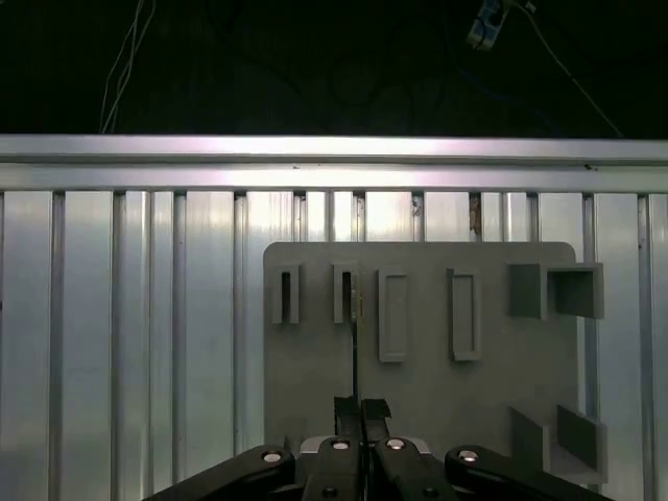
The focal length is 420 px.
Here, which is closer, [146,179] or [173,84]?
[146,179]

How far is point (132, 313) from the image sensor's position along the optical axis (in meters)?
0.271

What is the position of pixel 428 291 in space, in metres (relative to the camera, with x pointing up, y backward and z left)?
(-0.023, -0.270, -0.063)

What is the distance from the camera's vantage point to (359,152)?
27.9 centimetres

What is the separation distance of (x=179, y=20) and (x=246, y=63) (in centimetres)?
22.3

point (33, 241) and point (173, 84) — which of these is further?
point (173, 84)

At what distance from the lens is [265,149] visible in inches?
10.90

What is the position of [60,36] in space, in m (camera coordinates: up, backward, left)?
(0.603, -1.116, 0.743)

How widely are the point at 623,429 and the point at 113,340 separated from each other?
34.9 cm

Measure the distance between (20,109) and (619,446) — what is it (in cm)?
142.3

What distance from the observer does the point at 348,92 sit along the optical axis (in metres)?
1.130

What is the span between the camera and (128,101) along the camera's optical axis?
110.9 centimetres

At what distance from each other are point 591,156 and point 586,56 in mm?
1139

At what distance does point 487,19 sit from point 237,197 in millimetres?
1168

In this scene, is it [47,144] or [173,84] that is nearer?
[47,144]

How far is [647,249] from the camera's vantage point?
0.288 metres

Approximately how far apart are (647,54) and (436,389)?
139.0 cm

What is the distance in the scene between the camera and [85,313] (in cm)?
26.9

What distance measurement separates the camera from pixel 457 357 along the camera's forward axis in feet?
0.851

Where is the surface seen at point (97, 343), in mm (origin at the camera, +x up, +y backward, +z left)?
(-57, -268, 153)

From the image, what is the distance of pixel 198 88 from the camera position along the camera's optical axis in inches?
43.97
